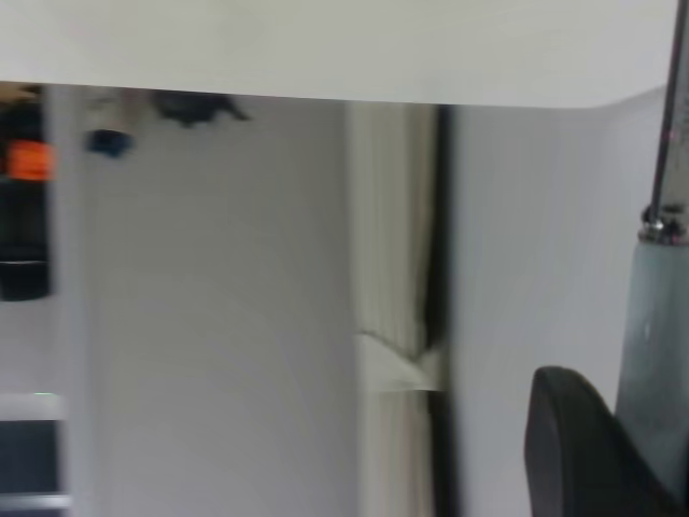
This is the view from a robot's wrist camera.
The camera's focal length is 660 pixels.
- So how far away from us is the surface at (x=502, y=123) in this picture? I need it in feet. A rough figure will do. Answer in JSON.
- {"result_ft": 3}
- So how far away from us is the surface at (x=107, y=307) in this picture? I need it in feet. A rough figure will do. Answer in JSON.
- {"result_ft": 5}
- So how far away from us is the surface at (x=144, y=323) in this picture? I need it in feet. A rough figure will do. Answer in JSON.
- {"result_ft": 5}
